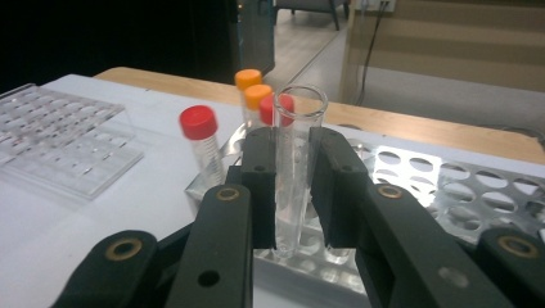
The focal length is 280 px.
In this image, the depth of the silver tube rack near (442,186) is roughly 196 mm.
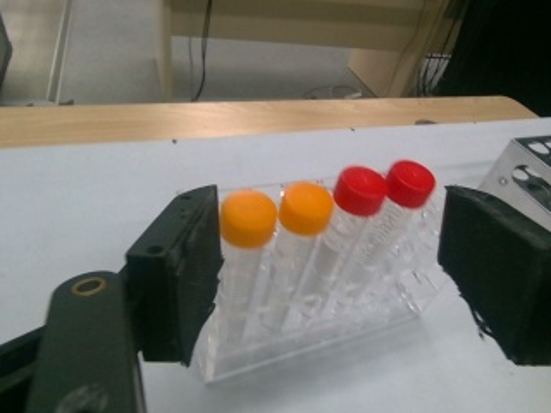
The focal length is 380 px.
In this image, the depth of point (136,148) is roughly 342 mm.
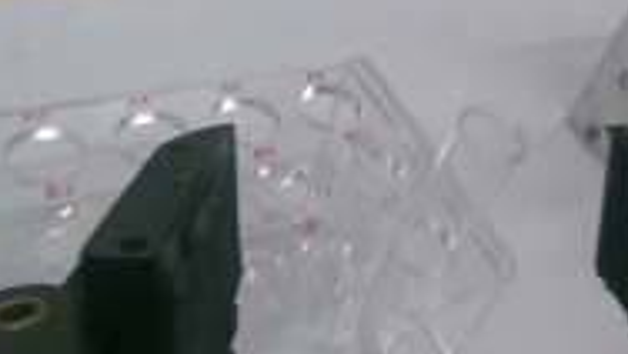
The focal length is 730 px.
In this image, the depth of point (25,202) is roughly 154 mm.
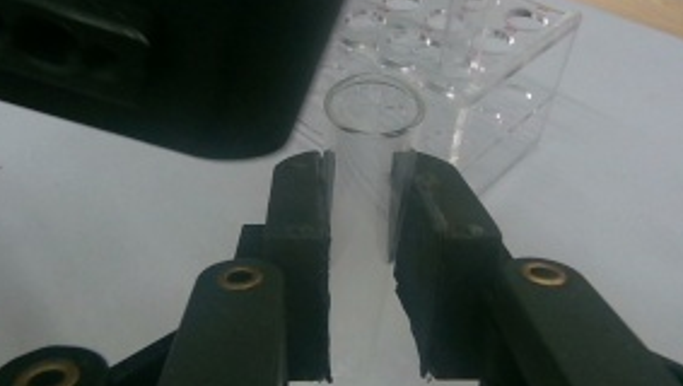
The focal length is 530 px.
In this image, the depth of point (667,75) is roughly 315 mm.
